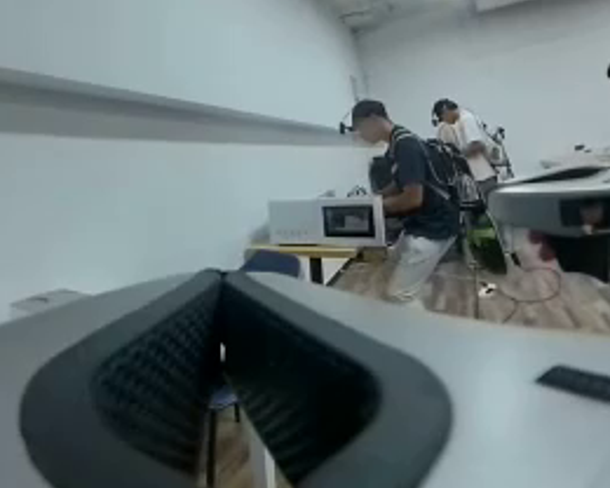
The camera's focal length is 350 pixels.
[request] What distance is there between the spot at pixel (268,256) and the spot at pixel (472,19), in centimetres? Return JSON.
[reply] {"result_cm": 487.2}
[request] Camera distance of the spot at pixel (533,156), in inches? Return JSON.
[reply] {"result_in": 182.6}
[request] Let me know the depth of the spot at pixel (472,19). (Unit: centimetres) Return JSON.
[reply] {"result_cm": 432.8}
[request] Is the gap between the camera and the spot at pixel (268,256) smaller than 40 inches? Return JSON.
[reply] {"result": false}
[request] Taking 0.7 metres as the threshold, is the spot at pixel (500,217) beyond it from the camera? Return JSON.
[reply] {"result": false}
